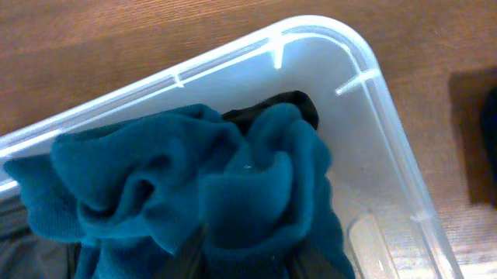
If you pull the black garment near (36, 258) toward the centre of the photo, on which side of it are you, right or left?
right
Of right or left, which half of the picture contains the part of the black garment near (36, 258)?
left
